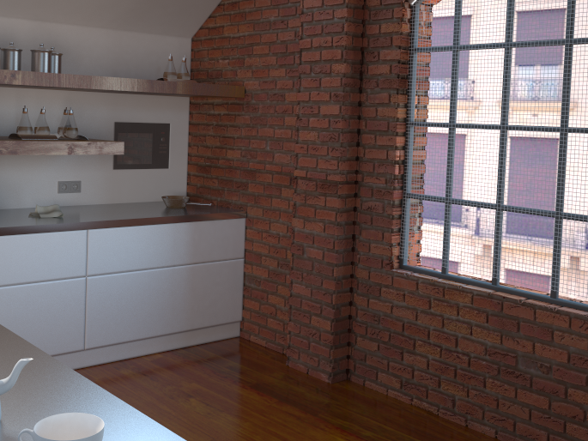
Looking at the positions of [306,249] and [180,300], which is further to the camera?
[180,300]

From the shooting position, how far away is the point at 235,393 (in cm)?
420

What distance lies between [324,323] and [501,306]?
1.10 metres

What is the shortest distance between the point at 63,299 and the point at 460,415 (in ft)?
7.35

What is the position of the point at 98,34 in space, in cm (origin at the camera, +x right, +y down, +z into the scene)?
(-132, -125, 497)

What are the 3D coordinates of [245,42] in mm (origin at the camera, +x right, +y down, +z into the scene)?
(-330, -1205, 5023)

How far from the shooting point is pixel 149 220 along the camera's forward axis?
4.61 meters

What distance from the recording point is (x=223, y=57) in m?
5.23

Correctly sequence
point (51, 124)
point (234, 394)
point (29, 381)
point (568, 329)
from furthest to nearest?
point (51, 124) > point (234, 394) > point (568, 329) > point (29, 381)

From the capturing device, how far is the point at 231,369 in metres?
4.58

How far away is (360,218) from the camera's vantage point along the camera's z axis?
4.35m

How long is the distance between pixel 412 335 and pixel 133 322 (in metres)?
1.68

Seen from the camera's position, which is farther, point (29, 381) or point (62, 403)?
point (29, 381)

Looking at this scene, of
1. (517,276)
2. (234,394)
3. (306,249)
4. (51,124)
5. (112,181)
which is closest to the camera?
(234,394)

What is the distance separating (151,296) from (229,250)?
0.64 metres

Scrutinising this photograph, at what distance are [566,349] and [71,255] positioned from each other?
8.64 feet

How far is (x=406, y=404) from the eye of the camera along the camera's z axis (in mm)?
4173

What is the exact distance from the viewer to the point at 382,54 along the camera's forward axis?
163 inches

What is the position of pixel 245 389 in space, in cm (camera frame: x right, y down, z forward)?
(-27, 93, 427)

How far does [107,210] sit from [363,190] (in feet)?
5.54

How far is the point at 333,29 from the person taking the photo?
4221 mm

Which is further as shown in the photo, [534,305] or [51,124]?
[51,124]

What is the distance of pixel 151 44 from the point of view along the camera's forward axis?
5.25 meters
